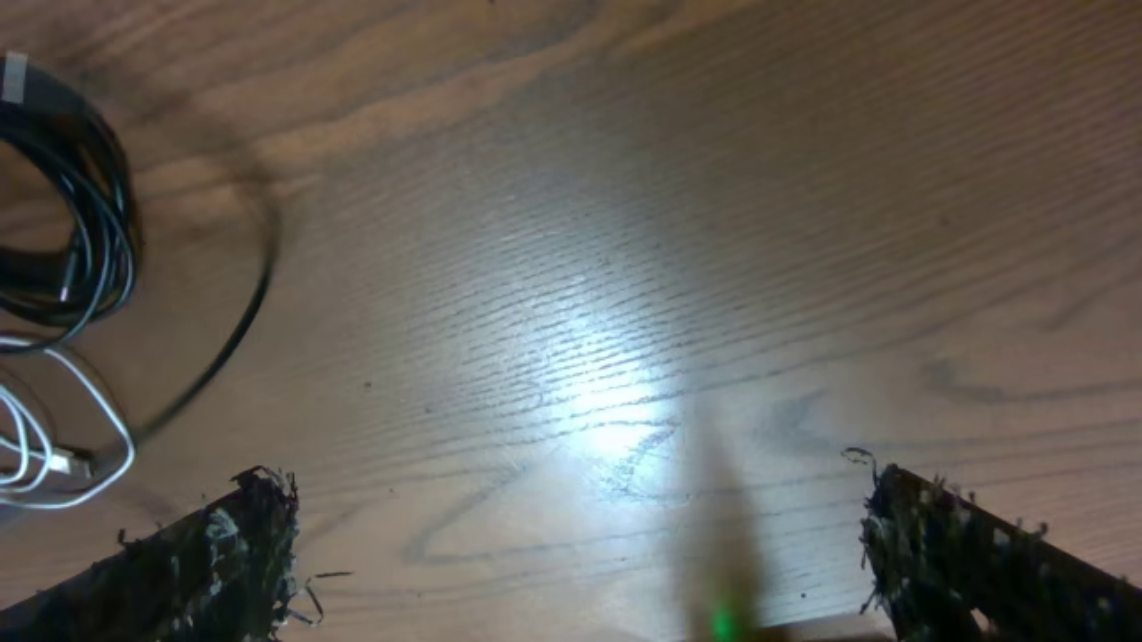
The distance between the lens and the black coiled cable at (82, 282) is 0.29 m.
